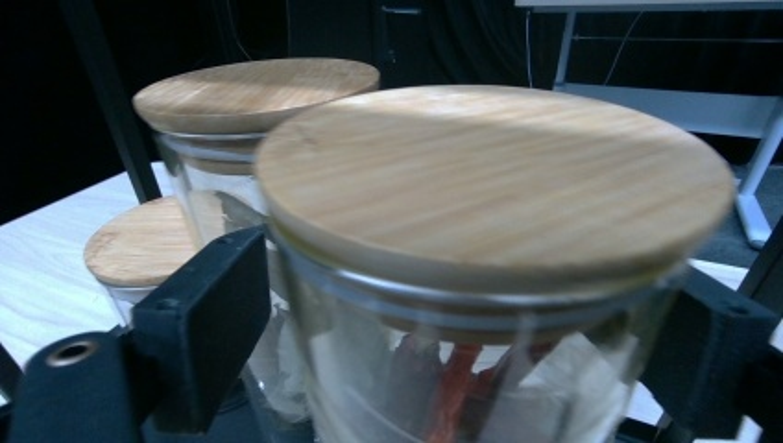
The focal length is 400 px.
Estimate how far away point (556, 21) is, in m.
1.606
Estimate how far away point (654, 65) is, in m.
1.582
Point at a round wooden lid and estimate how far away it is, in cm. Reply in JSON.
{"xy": [231, 98], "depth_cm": 10.1}
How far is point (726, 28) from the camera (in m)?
1.456
